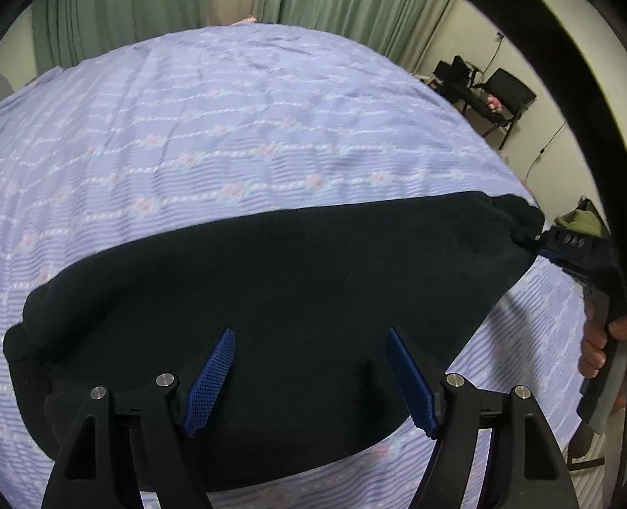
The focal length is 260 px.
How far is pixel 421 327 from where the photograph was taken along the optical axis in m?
0.162

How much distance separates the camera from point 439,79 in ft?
5.114

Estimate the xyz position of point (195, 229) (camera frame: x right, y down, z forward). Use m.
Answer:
(-0.084, -0.019, 0.169)

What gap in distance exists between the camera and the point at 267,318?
0.152 m

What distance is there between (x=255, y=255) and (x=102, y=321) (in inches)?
4.78

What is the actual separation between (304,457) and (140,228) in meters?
0.214

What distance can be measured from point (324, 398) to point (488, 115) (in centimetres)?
199.3

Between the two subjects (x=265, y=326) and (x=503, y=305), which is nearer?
(x=265, y=326)

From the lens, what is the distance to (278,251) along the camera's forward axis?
0.580ft

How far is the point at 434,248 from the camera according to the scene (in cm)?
21.3

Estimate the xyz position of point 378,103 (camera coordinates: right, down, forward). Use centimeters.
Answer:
(12.5, -28.8, 41.3)

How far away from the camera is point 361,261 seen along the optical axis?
0.189 metres

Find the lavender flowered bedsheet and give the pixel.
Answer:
[229, 127]

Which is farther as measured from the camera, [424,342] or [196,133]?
[196,133]

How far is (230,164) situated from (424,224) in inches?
7.99

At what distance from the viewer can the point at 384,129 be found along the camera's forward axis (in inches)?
14.15

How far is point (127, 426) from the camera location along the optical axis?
53mm

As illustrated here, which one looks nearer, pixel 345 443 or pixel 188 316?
pixel 345 443
